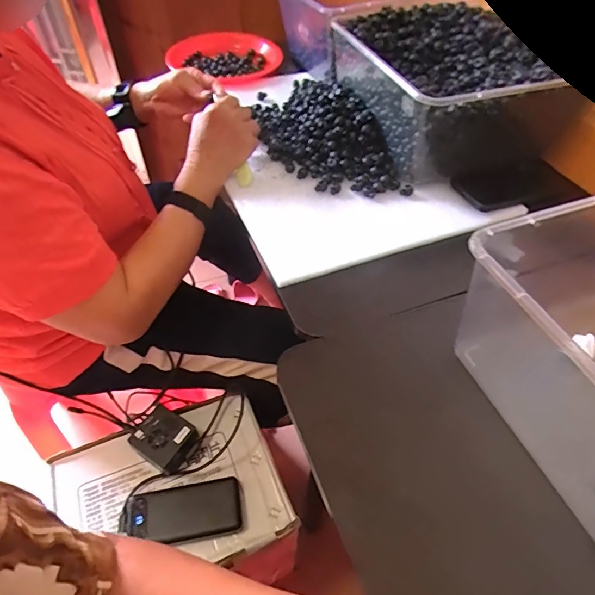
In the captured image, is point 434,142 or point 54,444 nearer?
point 434,142

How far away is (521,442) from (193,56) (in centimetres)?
93.6

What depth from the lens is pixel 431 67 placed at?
0.653m

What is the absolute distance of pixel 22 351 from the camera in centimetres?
59.8

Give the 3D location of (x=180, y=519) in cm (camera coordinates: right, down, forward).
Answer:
(-16.2, 30.7, 59.8)

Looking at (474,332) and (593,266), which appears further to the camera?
(593,266)

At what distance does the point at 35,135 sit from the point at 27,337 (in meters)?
0.287

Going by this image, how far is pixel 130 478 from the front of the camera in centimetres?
65.3

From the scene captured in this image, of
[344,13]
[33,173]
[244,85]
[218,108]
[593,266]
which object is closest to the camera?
[33,173]

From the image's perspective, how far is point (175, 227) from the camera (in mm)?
555

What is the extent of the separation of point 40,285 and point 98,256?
0.230 ft

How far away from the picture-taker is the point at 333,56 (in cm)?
73.8

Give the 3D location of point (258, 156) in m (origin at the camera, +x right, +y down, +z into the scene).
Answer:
(-0.060, -0.219, 0.669)

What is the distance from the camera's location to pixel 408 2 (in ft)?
2.317

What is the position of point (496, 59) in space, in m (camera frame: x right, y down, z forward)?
(0.282, -0.337, 0.610)

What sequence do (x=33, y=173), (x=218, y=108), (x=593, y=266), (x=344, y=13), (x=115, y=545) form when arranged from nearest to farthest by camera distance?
(x=115, y=545) < (x=33, y=173) < (x=593, y=266) < (x=218, y=108) < (x=344, y=13)

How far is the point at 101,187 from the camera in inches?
22.07

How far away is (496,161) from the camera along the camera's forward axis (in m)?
0.641

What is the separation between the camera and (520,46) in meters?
0.610

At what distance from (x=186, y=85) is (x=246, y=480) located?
0.644 m

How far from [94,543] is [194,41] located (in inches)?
37.66

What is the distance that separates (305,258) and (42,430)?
649 millimetres

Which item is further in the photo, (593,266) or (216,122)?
(216,122)
